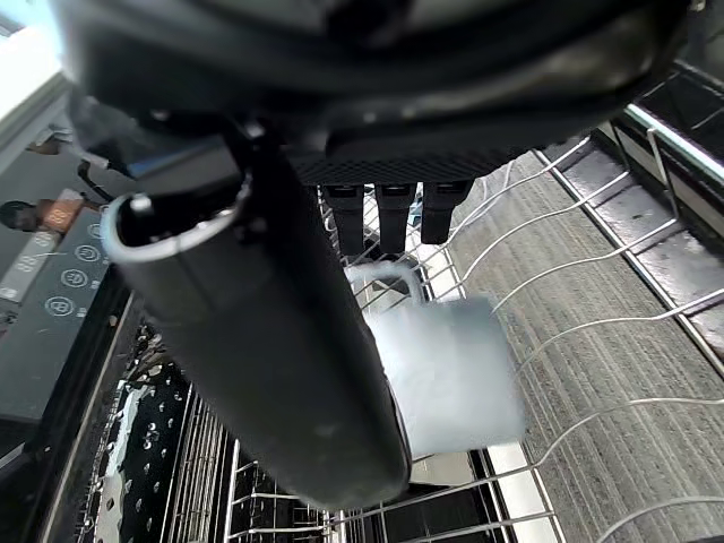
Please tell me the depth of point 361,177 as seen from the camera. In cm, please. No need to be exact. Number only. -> 8
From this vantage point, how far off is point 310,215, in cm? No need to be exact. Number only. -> 6
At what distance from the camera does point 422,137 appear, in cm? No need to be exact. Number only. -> 6
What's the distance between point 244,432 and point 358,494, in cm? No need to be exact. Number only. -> 4
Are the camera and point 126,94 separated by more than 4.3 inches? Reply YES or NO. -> NO
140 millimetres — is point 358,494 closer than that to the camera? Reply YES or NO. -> YES
